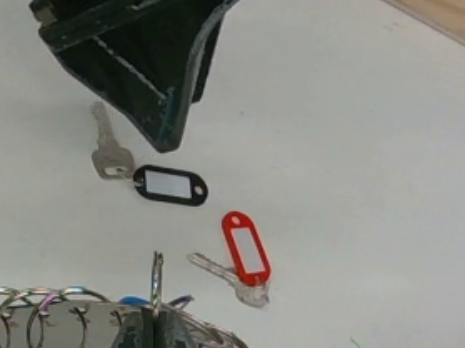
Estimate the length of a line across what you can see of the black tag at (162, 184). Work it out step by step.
Physical span ≈ 4.6 cm
Edges: (134, 180), (207, 192)
Span in pixels = √((207 - 134)² + (192 - 180)²) = 74 px
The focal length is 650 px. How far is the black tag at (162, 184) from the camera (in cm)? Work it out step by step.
Distance = focal length · physical span / span in pixels = 650 · 4.6 / 74 = 40.4 cm
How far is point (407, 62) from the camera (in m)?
0.54
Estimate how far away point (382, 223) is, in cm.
44.8
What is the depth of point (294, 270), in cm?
39.9
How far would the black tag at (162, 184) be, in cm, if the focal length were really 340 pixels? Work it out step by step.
Distance = focal length · physical span / span in pixels = 340 · 4.6 / 74 = 21.1 cm
